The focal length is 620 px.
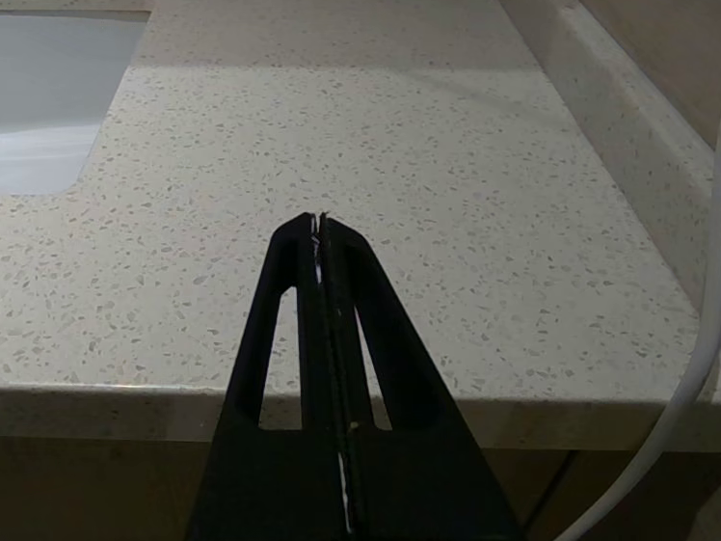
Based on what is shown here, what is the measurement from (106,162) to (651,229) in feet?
0.950

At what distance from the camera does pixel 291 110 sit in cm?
38.8

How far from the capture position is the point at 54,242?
0.936ft

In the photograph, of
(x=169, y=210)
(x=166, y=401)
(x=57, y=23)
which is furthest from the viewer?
(x=57, y=23)

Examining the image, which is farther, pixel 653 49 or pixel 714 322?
pixel 653 49

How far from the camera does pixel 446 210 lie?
330mm

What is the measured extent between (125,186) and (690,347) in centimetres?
27.9

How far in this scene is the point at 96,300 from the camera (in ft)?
0.863

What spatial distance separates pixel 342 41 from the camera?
0.463 m

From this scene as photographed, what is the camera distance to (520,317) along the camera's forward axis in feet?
0.933

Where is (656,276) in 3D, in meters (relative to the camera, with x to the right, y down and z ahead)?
(0.137, 0.003, 0.311)

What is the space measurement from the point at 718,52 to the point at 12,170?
532 mm

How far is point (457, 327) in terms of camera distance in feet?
0.908

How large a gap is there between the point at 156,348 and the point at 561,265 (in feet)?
0.627

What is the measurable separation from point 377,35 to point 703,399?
13.10 inches

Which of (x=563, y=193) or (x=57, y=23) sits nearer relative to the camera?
(x=563, y=193)

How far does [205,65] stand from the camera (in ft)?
1.400

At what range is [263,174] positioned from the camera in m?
0.339

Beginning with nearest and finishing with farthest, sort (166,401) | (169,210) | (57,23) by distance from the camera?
(166,401)
(169,210)
(57,23)

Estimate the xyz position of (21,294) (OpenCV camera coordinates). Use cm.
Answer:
(-15.2, 1.1, 26.0)

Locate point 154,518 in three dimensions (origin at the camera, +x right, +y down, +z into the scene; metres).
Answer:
(-0.109, 0.131, 0.317)

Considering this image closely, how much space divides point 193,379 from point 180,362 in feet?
0.033
